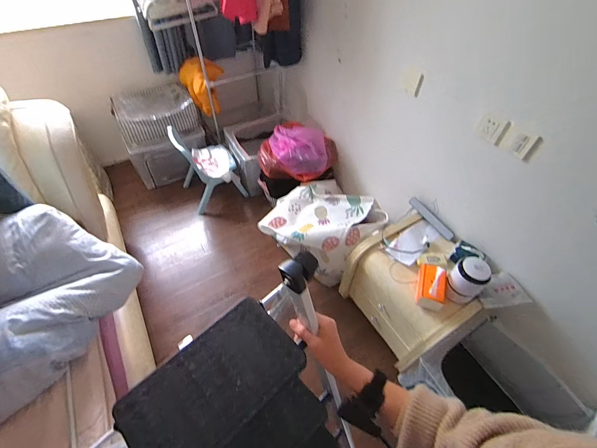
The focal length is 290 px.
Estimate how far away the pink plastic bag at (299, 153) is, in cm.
184.6
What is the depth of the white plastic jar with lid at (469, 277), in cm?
111.2
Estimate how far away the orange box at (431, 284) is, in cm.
114.9
